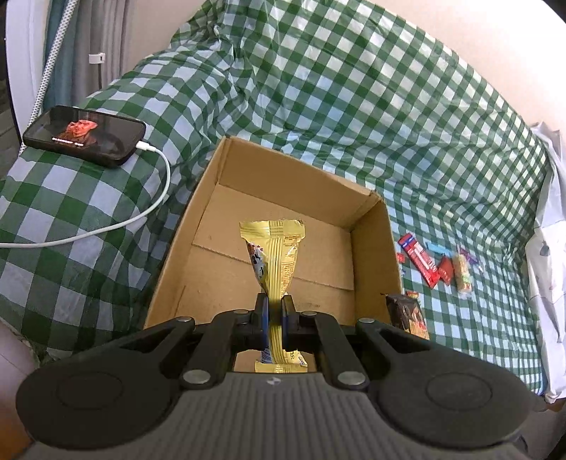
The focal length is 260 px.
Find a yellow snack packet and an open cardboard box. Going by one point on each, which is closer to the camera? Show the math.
Yellow snack packet: pixel (274, 258), depth: about 15.1 cm
Open cardboard box: pixel (375, 248), depth: about 39.7 cm
Depths: 15.1 < 39.7
Closer: yellow snack packet
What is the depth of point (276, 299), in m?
0.14
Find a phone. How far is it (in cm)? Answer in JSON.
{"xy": [85, 136], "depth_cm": 22.4}
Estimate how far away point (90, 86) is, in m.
0.52
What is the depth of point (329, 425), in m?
0.04
